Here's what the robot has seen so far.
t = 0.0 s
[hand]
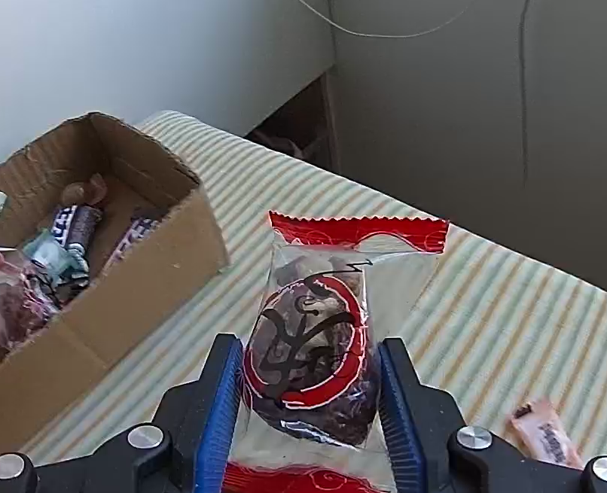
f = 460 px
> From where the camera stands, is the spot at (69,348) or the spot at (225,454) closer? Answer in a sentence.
When the spot at (69,348) and the spot at (225,454) are compared by distance to the camera, the closer is the spot at (225,454).
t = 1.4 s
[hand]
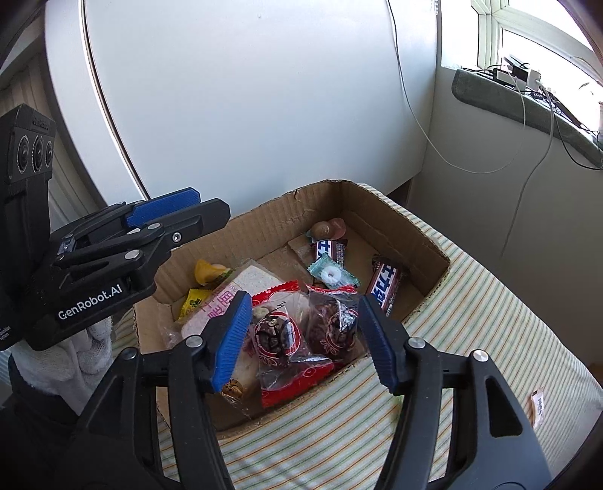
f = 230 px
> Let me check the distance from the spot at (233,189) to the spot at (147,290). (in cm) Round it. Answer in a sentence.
A string stretched from the spot at (233,189) to the spot at (147,290) would measure 21 centimeters.
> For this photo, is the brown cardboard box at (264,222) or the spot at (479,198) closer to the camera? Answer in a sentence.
From the camera's viewpoint, the closer of the brown cardboard box at (264,222) and the spot at (479,198) is the brown cardboard box at (264,222).
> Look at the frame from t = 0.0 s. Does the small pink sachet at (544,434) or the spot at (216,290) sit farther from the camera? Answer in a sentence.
Comparing how far the small pink sachet at (544,434) and the spot at (216,290) are from the camera, the farther is the spot at (216,290).
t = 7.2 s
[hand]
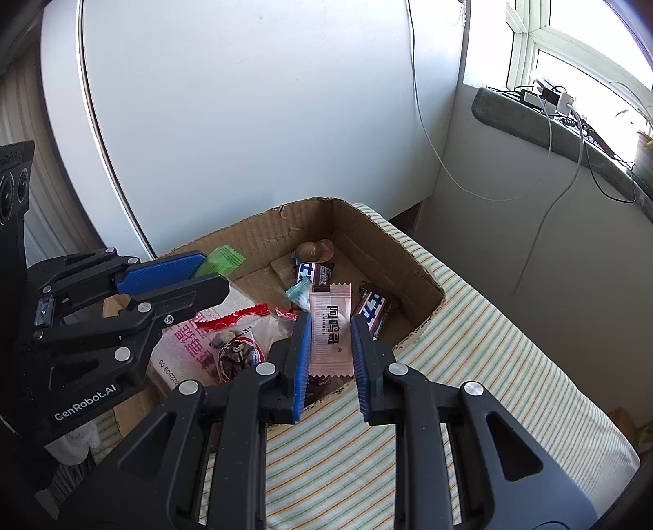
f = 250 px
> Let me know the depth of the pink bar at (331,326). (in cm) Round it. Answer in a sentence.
The pink bar at (331,326) lies at roughly 12 centimeters from the camera.
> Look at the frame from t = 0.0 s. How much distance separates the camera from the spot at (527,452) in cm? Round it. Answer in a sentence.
Measured from the camera, the spot at (527,452) is 18 centimeters away.
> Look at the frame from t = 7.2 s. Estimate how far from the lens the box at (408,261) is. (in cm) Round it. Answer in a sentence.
By my estimate, the box at (408,261) is 20 centimeters from the camera.
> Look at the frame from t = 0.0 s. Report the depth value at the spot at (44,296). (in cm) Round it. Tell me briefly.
The spot at (44,296) is at a depth of 21 centimeters.
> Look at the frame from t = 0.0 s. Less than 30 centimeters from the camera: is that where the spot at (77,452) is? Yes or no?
Yes
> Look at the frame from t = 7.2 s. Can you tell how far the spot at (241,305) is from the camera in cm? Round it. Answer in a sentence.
The spot at (241,305) lies at roughly 19 centimeters from the camera.
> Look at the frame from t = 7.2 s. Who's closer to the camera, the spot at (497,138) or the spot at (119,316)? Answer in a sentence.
The nearer to the camera, of the spot at (497,138) and the spot at (119,316), is the spot at (119,316).
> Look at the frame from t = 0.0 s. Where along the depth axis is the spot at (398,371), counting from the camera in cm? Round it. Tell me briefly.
The spot at (398,371) is at a depth of 10 centimeters.
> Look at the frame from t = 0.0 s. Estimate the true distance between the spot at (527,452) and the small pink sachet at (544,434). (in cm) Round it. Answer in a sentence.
The Euclidean distance from the spot at (527,452) to the small pink sachet at (544,434) measures 1 centimeter.
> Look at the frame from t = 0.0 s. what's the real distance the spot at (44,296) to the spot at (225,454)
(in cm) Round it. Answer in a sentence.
The actual distance between the spot at (44,296) and the spot at (225,454) is close to 17 centimeters.
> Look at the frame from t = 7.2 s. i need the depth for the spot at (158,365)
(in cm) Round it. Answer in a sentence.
By my estimate, the spot at (158,365) is 14 centimeters from the camera.
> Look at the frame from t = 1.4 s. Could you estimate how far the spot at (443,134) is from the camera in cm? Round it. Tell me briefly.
The spot at (443,134) sits 46 centimeters from the camera.
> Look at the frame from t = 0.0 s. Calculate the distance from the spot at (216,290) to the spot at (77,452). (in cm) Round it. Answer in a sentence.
The distance separating the spot at (216,290) and the spot at (77,452) is roughly 12 centimeters.
